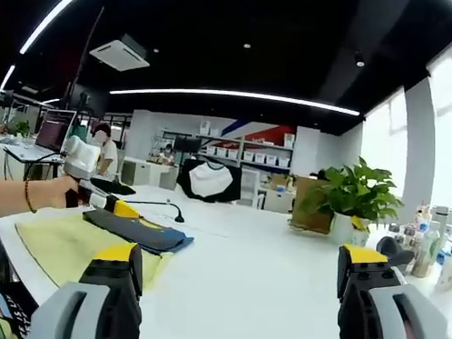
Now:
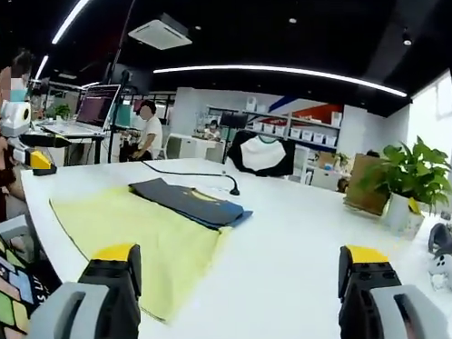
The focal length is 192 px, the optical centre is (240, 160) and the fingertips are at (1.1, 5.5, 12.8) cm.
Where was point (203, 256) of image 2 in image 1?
[145, 279]
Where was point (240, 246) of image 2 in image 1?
[180, 272]
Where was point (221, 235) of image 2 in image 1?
[162, 261]
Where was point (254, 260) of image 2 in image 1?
[190, 282]
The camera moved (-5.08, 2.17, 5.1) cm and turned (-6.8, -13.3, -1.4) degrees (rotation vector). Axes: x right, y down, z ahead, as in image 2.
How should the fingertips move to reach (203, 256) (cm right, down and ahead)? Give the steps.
Same point in image 1: (145, 279)
Lens distortion: too large to triangulate
Depth by eye ≈ 28.3 cm
Right of the camera ≈ -6.1 cm
Down from the camera ≈ 15.8 cm
From the fingertips = (right, down, depth) - fingertips = (-6.1, 15.8, 28.3) - (1.1, 5.5, 12.8) = (-7.2, 10.3, 15.5) cm
Between the fingers? no
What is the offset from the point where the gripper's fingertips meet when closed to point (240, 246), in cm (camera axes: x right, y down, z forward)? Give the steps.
Same point in image 1: (180, 272)
Lens distortion: too large to triangulate
Depth by eye ≈ 34.4 cm
Right of the camera ≈ 0.1 cm
Down from the camera ≈ 16.6 cm
From the fingertips = (right, down, depth) - fingertips = (0.1, 16.6, 34.4) - (1.1, 5.5, 12.8) = (-1.0, 11.1, 21.6) cm
Between the fingers? no
